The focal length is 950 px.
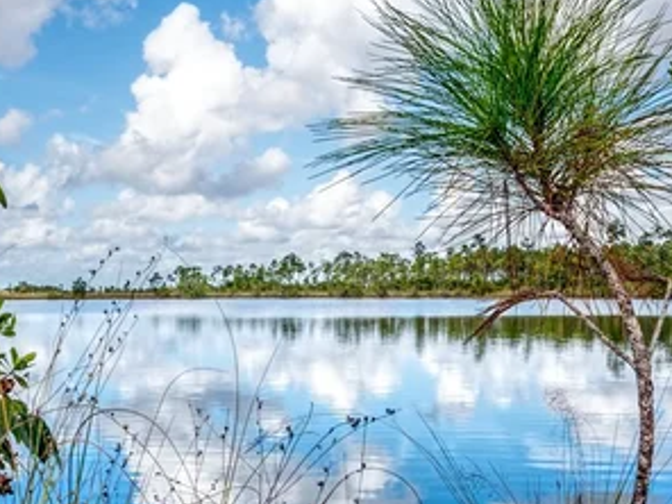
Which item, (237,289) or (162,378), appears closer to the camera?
(162,378)

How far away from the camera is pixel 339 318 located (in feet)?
140

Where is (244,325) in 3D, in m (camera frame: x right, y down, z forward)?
(-3.57, 2.88, 36.89)

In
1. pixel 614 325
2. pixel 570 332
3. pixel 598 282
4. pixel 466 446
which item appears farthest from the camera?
pixel 570 332

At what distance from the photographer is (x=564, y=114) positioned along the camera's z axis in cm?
258

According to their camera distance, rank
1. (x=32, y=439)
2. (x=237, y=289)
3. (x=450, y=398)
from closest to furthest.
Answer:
(x=32, y=439) < (x=450, y=398) < (x=237, y=289)

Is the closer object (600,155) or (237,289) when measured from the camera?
(600,155)

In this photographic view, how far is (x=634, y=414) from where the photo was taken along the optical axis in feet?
37.9

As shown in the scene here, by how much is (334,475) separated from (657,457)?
123 inches

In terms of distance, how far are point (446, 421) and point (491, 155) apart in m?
8.75

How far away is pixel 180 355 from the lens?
21.0 meters

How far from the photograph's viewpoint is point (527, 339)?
1017 inches

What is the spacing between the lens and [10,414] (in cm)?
234

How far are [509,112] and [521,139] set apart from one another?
0.10 metres

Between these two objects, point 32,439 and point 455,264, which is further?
point 455,264

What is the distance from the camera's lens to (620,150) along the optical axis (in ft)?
8.46

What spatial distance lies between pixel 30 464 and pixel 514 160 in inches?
59.6

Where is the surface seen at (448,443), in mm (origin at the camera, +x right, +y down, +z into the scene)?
(1143, 1949, 9532)

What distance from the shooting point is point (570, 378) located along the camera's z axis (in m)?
15.8

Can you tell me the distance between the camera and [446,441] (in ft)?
31.5

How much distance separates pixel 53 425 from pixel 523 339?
77.9ft

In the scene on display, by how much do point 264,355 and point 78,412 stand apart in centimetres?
1693

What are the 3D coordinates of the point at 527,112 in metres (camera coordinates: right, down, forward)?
(0.51, -0.37, 2.53)
